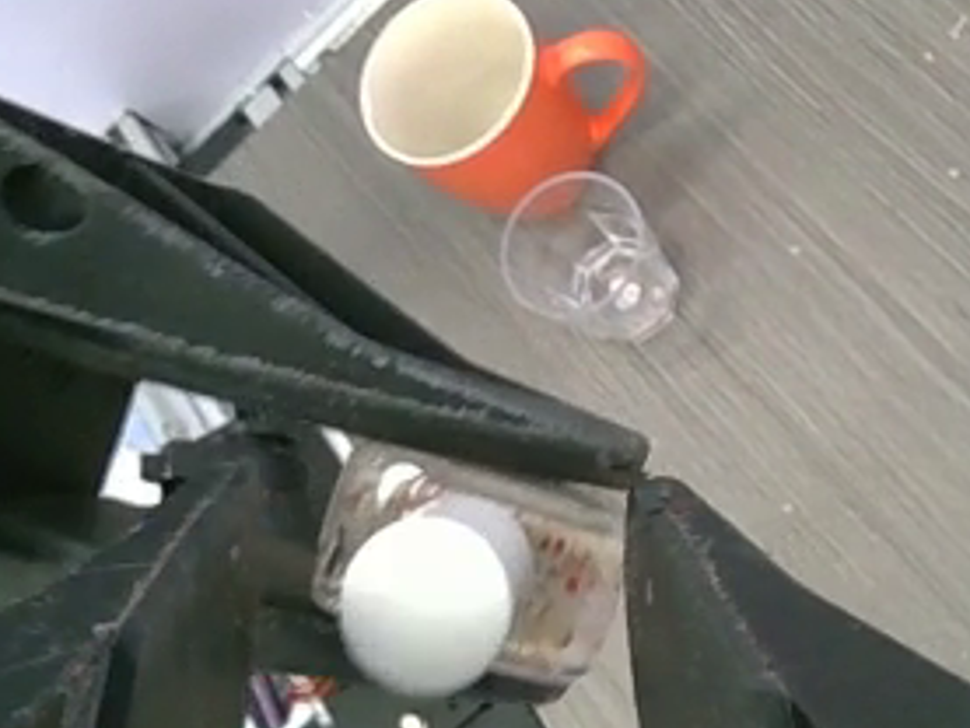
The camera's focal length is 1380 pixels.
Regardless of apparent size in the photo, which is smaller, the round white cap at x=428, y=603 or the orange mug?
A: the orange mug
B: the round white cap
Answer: B: the round white cap
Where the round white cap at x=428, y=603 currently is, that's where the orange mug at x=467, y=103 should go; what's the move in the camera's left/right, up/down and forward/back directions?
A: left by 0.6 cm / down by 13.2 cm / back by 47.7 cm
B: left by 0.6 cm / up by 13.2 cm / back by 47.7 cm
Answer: A: left by 0.6 cm / down by 13.2 cm / back by 47.7 cm
